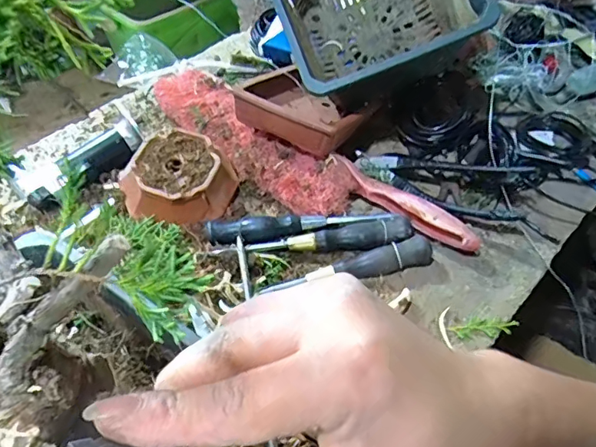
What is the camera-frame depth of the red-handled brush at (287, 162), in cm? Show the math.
Edge pixels: (162, 77), (470, 252)
Actual span across the line of sight ≈ 34.4 cm
Apparent span = √((470 - 162)² + (252 - 77)²) = 354 px
Focal length ≈ 510 px
Depth = focal length × actual span / apparent span = 510 × 34.4 / 354 = 49.6 cm
